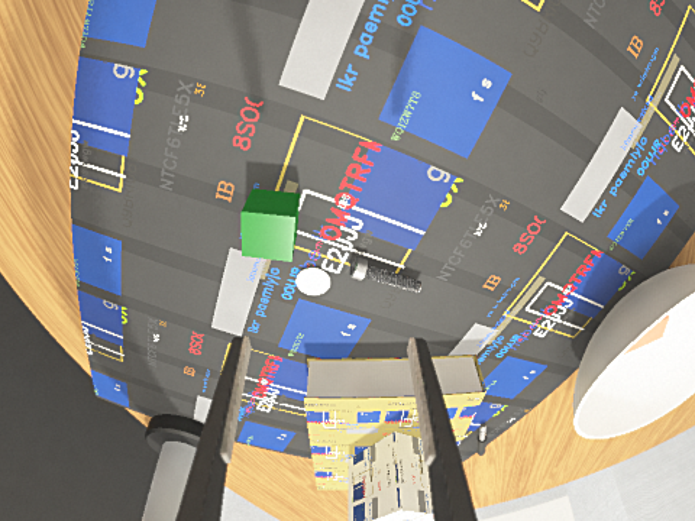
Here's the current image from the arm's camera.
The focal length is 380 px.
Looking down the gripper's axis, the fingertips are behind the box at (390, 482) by 0.011 meters.
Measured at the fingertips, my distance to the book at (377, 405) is 0.144 meters.
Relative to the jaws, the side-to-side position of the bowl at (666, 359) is 0.324 meters to the right.
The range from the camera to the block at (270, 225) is 0.176 meters.
